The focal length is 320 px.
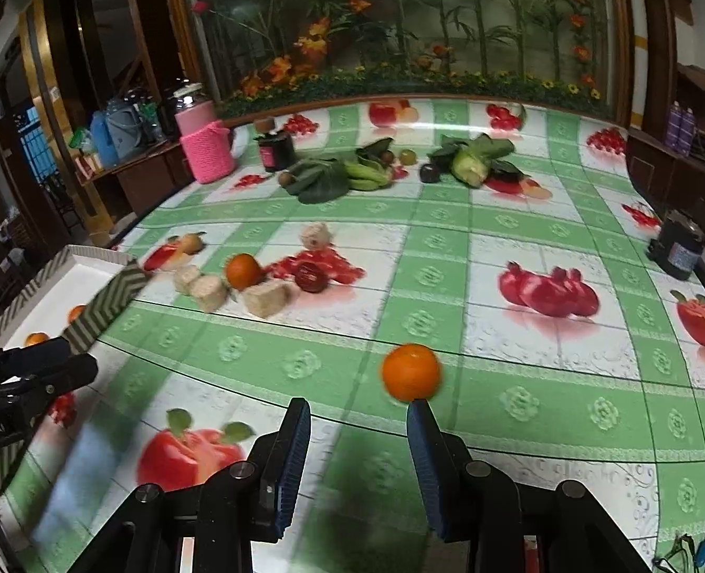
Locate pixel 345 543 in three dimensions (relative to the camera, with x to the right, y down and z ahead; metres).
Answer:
(-0.003, 0.115, 0.113)

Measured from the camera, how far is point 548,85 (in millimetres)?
917

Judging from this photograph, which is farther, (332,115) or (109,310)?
(332,115)

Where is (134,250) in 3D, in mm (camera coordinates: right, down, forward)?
(-307, -61, 383)

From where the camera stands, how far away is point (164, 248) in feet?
1.185

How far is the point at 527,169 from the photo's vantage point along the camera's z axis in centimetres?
40.1

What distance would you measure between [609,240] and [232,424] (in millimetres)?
380

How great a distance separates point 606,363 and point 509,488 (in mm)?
166

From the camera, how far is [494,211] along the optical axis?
0.314 m

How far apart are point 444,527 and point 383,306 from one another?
17.5 cm

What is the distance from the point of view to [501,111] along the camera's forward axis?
0.441 m

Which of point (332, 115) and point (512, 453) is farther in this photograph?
point (332, 115)

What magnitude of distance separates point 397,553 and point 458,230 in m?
0.264

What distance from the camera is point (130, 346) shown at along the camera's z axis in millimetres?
233

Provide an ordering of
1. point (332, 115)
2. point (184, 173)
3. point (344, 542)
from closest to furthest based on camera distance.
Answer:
point (344, 542) < point (332, 115) < point (184, 173)

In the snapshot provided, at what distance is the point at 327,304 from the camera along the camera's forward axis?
9.33 inches

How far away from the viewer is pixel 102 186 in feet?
5.097

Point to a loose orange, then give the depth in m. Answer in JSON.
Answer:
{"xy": [411, 371], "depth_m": 0.157}
